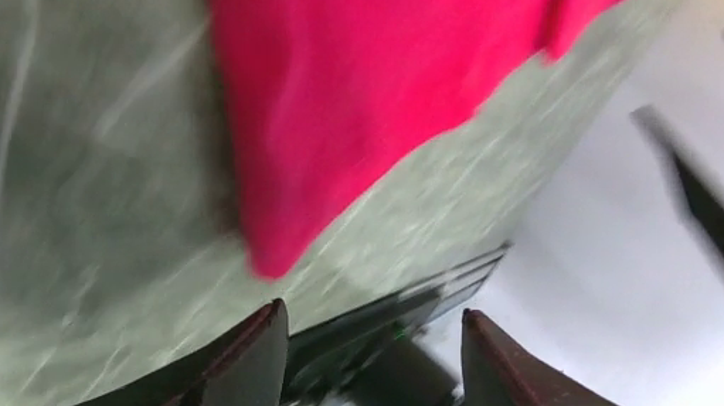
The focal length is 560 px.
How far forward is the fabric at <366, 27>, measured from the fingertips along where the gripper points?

2 in

